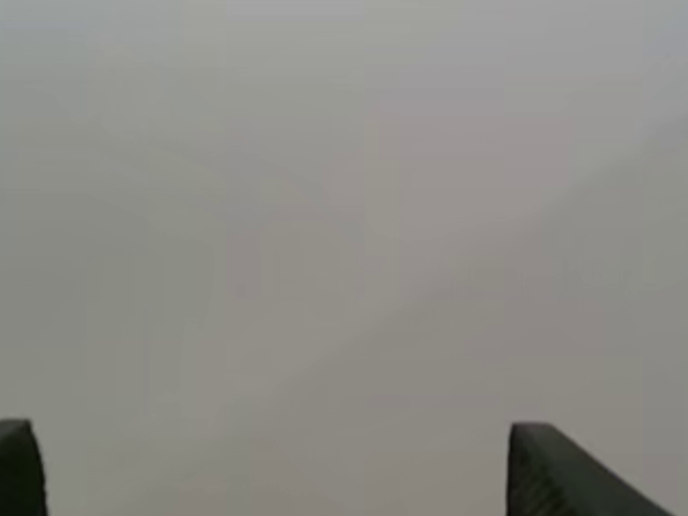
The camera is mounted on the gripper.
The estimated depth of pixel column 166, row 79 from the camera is 34.9 cm.
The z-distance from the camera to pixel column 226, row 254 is 38.3 cm.
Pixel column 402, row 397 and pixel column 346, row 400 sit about 2.8 cm from each other.
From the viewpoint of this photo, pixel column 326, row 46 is 34.9 cm away.
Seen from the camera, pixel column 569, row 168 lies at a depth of 37.9 cm.
